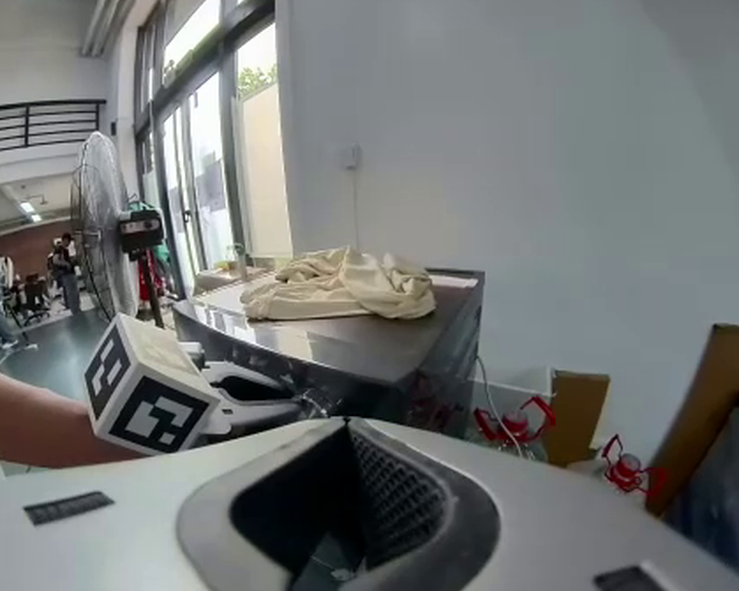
Work out how far the point at [298, 150] is from the point at [233, 394]. Use centimetres. Return JSON.
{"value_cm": 115.0}
Work out how far the point at [561, 447] is from the camera's viewpoint. Use centimetres. Return JSON.
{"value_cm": 84.7}
what is distance of the point at [369, 291] to the camera
Use centimetres. Return JSON.
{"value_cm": 42.4}
distance the point at [514, 168] and the point at [309, 411]
Use centimetres. Return JSON.
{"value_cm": 86.7}
What's the z-distance of the point at [309, 411] from the camera, in centimetres? Return JSON.
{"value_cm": 28.3}
